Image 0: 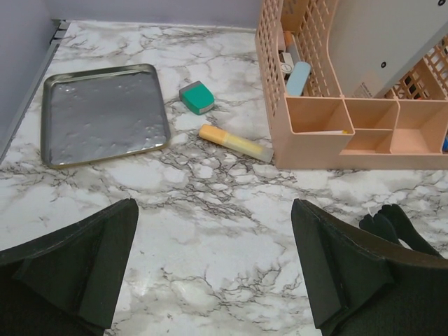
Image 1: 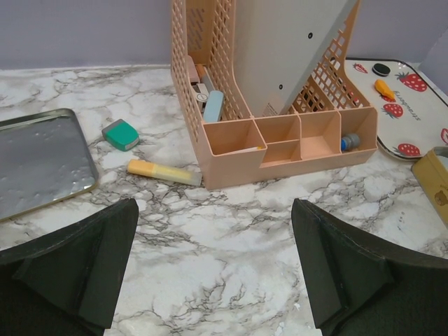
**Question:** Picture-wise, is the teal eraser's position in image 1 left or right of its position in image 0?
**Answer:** Left.

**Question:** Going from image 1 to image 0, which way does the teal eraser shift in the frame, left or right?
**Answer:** Right.

